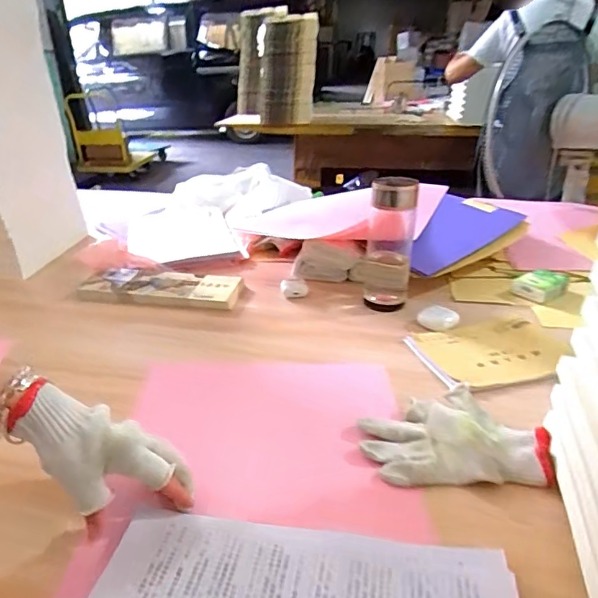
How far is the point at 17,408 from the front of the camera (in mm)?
369

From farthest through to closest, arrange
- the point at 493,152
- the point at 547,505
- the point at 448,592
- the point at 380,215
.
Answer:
the point at 493,152 > the point at 380,215 > the point at 547,505 > the point at 448,592

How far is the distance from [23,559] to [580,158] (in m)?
1.434

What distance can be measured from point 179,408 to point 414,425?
294 mm

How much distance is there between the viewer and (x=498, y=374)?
62.2cm

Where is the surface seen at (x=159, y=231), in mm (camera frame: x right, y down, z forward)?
(-356, -170, 1263)

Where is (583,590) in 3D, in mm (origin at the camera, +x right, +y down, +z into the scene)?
(213, 220, 373)

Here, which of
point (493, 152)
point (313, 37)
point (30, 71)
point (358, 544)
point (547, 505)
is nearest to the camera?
point (358, 544)

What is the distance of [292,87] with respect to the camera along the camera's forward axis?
255.8cm

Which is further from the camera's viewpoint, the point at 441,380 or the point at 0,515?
the point at 441,380

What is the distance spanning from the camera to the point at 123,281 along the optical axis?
861mm

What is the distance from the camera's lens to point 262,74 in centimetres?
268.7

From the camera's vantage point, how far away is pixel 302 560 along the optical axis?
1.232 feet

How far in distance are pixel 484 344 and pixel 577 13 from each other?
1741 mm

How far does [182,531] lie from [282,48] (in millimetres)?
2522

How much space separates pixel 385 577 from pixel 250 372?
0.326 metres

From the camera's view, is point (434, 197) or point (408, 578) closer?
point (408, 578)

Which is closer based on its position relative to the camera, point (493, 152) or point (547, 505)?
point (547, 505)

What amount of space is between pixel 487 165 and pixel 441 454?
2.286m

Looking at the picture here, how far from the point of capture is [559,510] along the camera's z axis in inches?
17.20

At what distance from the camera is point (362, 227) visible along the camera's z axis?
31.51 inches

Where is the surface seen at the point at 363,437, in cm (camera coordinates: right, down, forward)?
(6.6, 14.4, 51.1)

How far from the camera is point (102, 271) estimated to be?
0.883m
